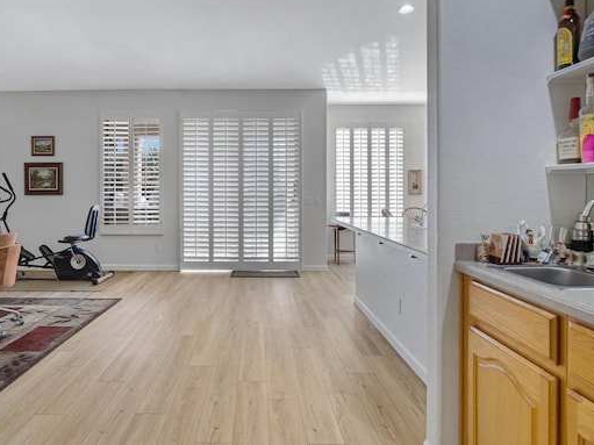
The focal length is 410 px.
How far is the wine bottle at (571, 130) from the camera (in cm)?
172.5
